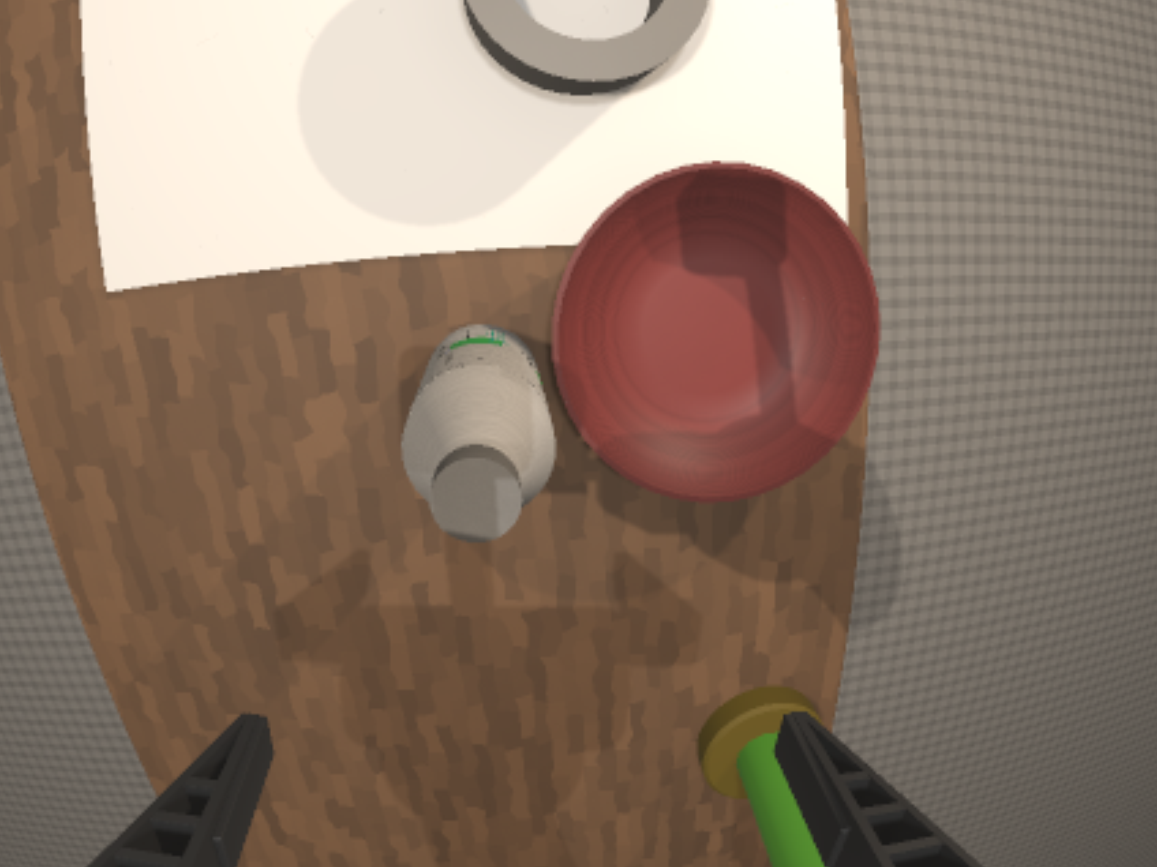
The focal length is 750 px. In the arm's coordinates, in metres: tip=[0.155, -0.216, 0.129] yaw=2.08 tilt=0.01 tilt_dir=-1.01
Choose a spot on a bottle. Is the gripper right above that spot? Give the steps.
Bottle: at (476, 429)
Where the gripper would land: (515, 508)
Error right in the picture ≈ -0.013 m
Error up in the picture ≈ 0.019 m
Picture right, in the arm's axes = (cos(yaw), sin(yaw)) = (cos(2.08), sin(2.08)) = (-0.487, 0.873)
Picture up, in the arm's axes = (-sin(yaw), cos(yaw)) = (-0.873, -0.487)
Move = error right × picture right + error up × picture up = -0.013 × (-0.487, 0.873) + 0.019 × (-0.873, -0.487) = (-0.010, -0.021) m
Goal = tip + move = (0.155, -0.216) + (-0.010, -0.021) = (0.145, -0.237) m
Distance to move = √((-0.010)² + (-0.021)²) = 0.023 m
Lined up (within 0.02 m)? 0.023 ≥ 0.02, so no
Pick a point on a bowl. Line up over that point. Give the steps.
Bowl: at (716, 331)
Where the gripper would land: (515, 508)
Error right in the picture ≈ 0.112 m
Error up in the picture ≈ 0.034 m
Picture right, in the arm's axes = (cos(yaw), sin(yaw)) = (cos(2.08), sin(2.08)) = (-0.487, 0.873)
Picture up, in the arm's axes = (-sin(yaw), cos(yaw)) = (-0.873, -0.487)
Move = error right × picture right + error up × picture up = 0.112 × (-0.487, 0.873) + 0.034 × (-0.873, -0.487) = (-0.084, 0.081) m
Goal = tip + move = (0.155, -0.216) + (-0.084, 0.081) = (0.071, -0.135) m
Distance to move = √((-0.084)² + 0.081²) = 0.117 m
Lined up before the move (within 0.02 m)? 0.117 ≥ 0.02, so no
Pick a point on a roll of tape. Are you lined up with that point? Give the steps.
Roll of tape: at (582, 55)
Where the gripper would land: (515, 508)
Error right in the picture ≈ 0.031 m
Error up in the picture ≈ 0.166 m
Picture right, in the arm's axes = (cos(yaw), sin(yaw)) = (cos(2.08), sin(2.08)) = (-0.487, 0.873)
Picture up, in the arm's axes = (-sin(yaw), cos(yaw)) = (-0.873, -0.487)
Move = error right × picture right + error up × picture up = 0.031 × (-0.487, 0.873) + 0.166 × (-0.873, -0.487) = (-0.160, -0.054) m
Goal = tip + move = (0.155, -0.216) + (-0.160, -0.054) = (-0.005, -0.270) m
Distance to move = √((-0.160)² + (-0.054)²) = 0.169 m
Lined up (within 0.02 m)? 0.169 ≥ 0.02, so no
